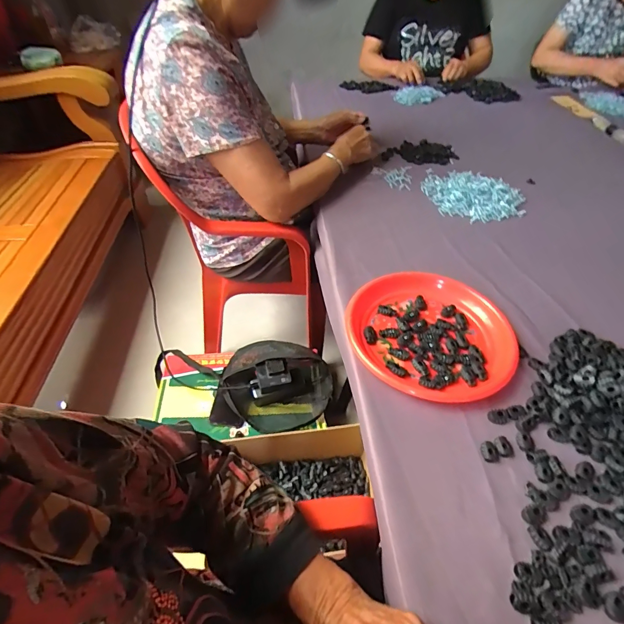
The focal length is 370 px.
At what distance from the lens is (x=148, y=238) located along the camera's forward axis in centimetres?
169.6

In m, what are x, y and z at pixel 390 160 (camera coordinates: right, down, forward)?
(0.202, -0.391, 0.962)

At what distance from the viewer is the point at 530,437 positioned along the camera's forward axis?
432 millimetres

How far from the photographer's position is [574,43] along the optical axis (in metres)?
1.513

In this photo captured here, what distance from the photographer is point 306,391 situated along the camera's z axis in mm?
991

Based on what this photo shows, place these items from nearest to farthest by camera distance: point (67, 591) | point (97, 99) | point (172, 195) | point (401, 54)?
point (67, 591), point (172, 195), point (401, 54), point (97, 99)

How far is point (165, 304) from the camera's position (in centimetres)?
174.6

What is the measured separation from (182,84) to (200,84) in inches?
2.19

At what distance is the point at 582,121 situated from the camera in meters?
1.235

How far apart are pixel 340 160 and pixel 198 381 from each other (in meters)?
0.670

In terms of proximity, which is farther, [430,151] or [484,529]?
[430,151]

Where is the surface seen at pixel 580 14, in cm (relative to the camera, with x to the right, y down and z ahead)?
(102.6, -113.5, 142.4)

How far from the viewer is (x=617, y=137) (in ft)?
3.744

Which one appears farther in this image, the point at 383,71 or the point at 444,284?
the point at 383,71

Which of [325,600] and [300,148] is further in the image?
[300,148]

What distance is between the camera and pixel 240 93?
67.9 cm

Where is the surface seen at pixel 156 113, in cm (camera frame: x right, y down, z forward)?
(-29.3, -37.3, 70.0)

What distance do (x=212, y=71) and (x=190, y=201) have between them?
0.268 metres

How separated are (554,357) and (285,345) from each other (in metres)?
0.652

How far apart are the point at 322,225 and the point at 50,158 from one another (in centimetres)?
158.2

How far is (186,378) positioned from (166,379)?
52 mm

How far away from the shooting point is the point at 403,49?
1446mm

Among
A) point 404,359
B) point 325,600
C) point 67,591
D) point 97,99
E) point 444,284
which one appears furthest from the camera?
point 97,99
